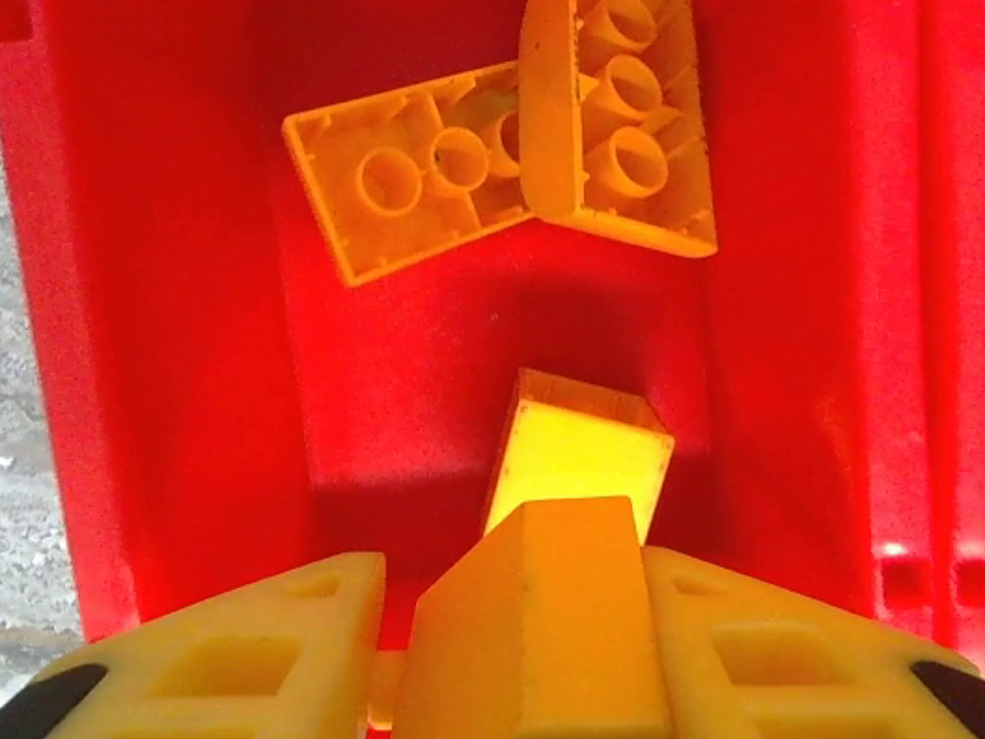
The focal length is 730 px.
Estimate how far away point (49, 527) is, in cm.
18.5
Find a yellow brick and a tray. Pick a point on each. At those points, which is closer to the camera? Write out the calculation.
Yellow brick: at (581, 450), depth ≈ 14.5 cm
Tray: at (45, 334), depth ≈ 9.8 cm
Depths: 9.8 < 14.5
Closer to the camera: tray
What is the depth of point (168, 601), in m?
0.110
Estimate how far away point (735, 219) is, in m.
0.141
